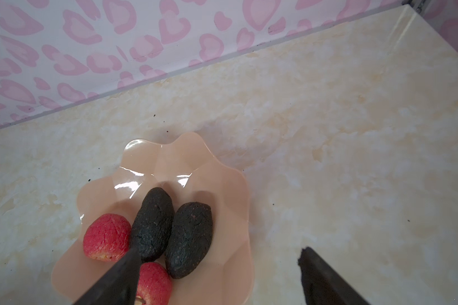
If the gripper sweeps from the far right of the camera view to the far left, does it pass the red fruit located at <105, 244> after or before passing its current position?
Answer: after
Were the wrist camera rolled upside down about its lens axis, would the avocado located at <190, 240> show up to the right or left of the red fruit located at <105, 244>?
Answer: left
